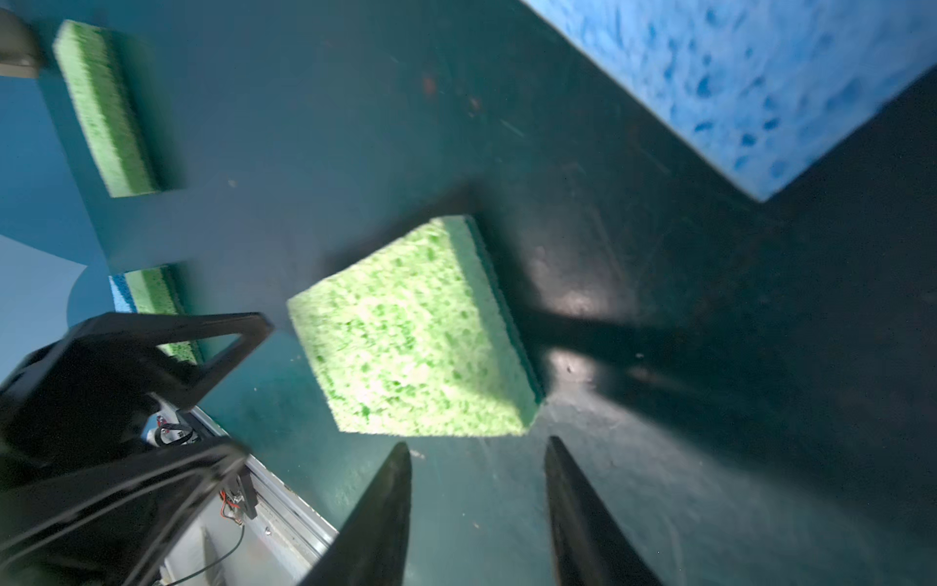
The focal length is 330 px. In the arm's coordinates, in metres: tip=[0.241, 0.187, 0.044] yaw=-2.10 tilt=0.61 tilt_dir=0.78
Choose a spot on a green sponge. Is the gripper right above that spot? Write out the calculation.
Green sponge: pixel (401, 326)
Where the gripper would land: (499, 417)
Error right in the picture: about -0.041 m
Error up in the picture: about 0.021 m
Picture right, in the arm's axes = (cos(yaw), sin(yaw)) = (cos(-2.10), sin(-2.10)) = (-0.505, -0.863)
Picture up, in the arm's axes = (-sin(yaw), cos(yaw)) = (0.863, -0.505)
Move = error right * picture right + error up * picture up = -0.041 * (-0.505, -0.863) + 0.021 * (0.863, -0.505) = (0.039, 0.025) m
New position = tip + move = (0.241, 0.187) + (0.039, 0.025) = (0.280, 0.212) m
Distance to move = sqrt(0.039^2 + 0.025^2) = 0.046 m
Lined up (within 0.02 m)? 0.046 >= 0.02, so no
